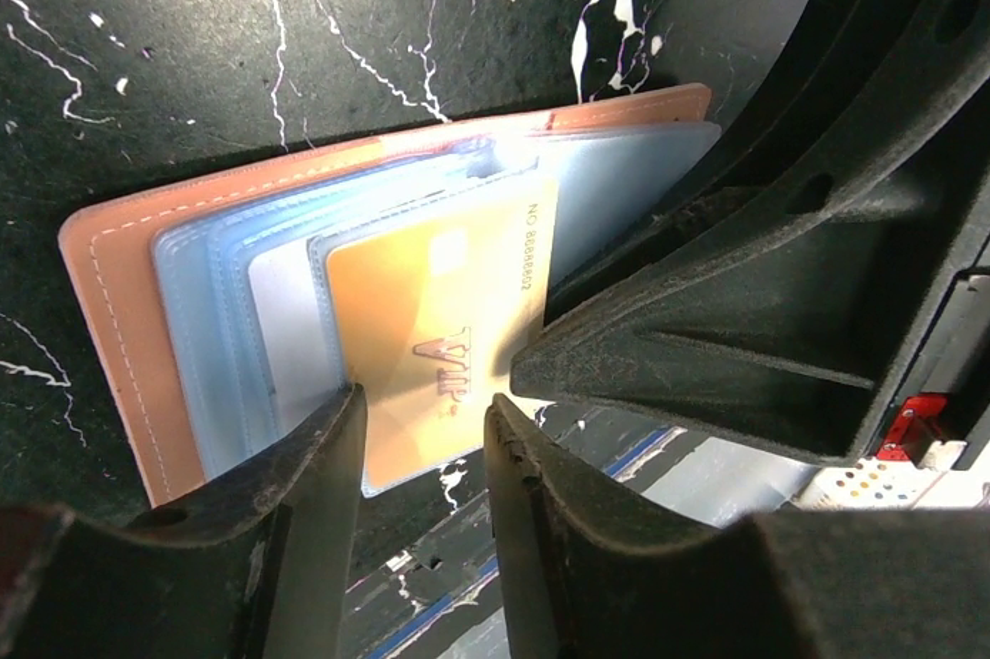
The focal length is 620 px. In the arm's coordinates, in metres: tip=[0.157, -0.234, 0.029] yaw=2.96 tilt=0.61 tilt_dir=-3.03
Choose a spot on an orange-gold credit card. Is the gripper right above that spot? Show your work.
Orange-gold credit card: at (420, 318)
Going straight down, the gripper lands at: (404, 379)
Error right in the image ≈ 0.005 m
Error up in the image ≈ 0.017 m
Image right, in the arm's axes = (cos(yaw), sin(yaw)) = (cos(2.96), sin(2.96)) = (-0.984, 0.181)
Image up, in the arm's axes = (-sin(yaw), cos(yaw)) = (-0.181, -0.984)
Move = error right · image right + error up · image up = 0.005 · (-0.984, 0.181) + 0.017 · (-0.181, -0.984) = (-0.008, -0.016) m
Goal = tip + move = (0.157, -0.234) + (-0.008, -0.016) = (0.149, -0.250) m
Length of the move = √((-0.008)² + (-0.016)²) = 0.018 m
Lined up (within 0.02 m)? 0.018 < 0.02, so yes
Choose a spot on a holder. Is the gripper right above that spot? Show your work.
Holder: at (200, 317)
Going straight down, the gripper lands at: (404, 379)
Error right in the image ≈ -0.042 m
Error up in the image ≈ 0.039 m
Image right, in the arm's axes = (cos(yaw), sin(yaw)) = (cos(2.96), sin(2.96)) = (-0.984, 0.181)
Image up, in the arm's axes = (-sin(yaw), cos(yaw)) = (-0.181, -0.984)
Move = error right · image right + error up · image up = -0.042 · (-0.984, 0.181) + 0.039 · (-0.181, -0.984) = (0.034, -0.046) m
Goal = tip + move = (0.157, -0.234) + (0.034, -0.046) = (0.191, -0.280) m
Length of the move = √(0.034² + (-0.046)²) = 0.057 m
Lined up (within 0.02 m)? 0.057 ≥ 0.02, so no
